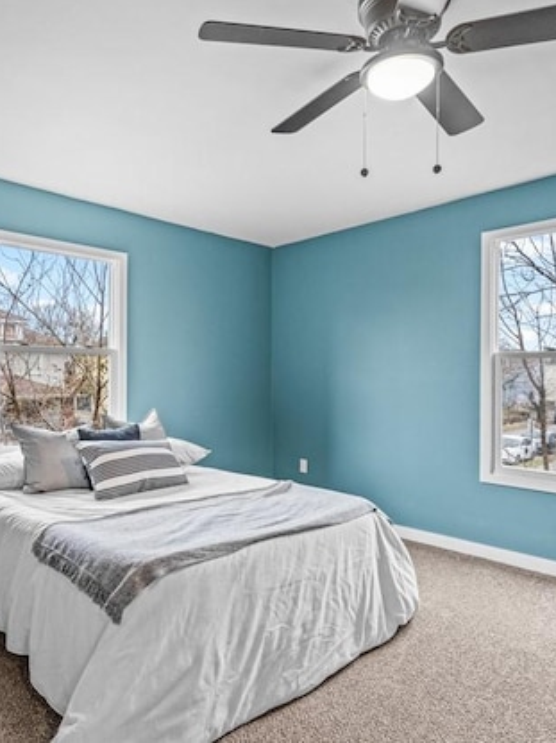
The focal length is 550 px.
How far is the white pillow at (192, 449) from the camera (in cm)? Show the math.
Endpoints: (167, 439), (209, 454)
Actual size ~ 30.6 cm
Apparent size = sqrt((209 - 167)**2 + (454 - 439)**2) = 45 px
Depth = focal length * actual size / apparent size = 550 * 30.6 / 45 = 374.0 cm
